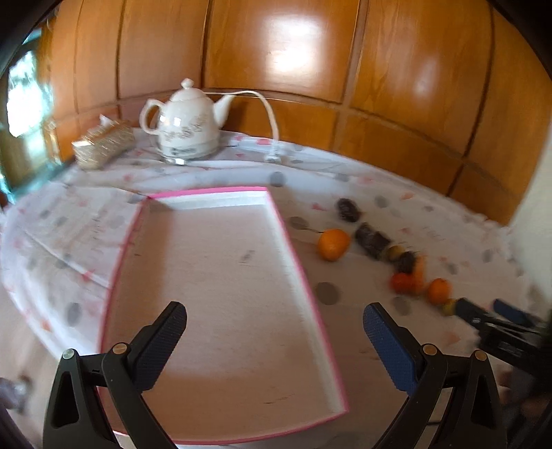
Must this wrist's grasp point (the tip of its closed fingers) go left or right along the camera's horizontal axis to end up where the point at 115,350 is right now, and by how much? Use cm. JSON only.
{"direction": "left", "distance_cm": 6.1}

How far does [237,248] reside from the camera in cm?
24.7

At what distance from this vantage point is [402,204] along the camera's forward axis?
389 millimetres

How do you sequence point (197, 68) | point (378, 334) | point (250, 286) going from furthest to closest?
point (197, 68), point (250, 286), point (378, 334)

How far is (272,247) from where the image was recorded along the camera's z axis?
0.26m

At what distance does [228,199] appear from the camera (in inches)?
11.83

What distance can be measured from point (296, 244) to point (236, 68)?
1.526ft

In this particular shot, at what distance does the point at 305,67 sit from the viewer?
36.5cm

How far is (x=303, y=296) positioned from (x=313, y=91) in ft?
1.51

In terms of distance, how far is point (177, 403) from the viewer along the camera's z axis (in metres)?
0.12

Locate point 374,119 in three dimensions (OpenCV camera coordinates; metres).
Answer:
(0.242, -0.292, 0.411)

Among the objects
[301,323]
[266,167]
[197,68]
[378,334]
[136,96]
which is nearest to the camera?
[378,334]

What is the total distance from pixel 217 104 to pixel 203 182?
20.3 cm

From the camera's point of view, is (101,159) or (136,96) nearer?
(101,159)

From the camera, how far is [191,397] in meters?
0.12

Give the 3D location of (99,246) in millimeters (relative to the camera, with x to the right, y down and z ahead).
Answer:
(-242, 9, 221)

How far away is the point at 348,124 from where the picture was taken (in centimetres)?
43.7

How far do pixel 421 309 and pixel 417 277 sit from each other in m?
0.04

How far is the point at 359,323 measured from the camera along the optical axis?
19.6cm

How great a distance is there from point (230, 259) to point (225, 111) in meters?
0.36

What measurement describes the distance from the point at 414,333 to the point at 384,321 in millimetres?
169

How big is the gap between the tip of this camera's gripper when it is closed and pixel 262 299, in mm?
76

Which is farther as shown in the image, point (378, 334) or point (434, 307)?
point (434, 307)

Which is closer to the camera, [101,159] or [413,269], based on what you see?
[413,269]

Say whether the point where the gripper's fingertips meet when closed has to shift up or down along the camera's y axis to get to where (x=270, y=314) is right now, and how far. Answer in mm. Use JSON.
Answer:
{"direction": "down", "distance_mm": 34}

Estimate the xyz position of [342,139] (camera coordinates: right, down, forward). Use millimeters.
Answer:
(171, -251, 467)

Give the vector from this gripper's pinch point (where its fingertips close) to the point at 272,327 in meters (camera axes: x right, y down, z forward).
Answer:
(-0.002, 0.044, 0.051)
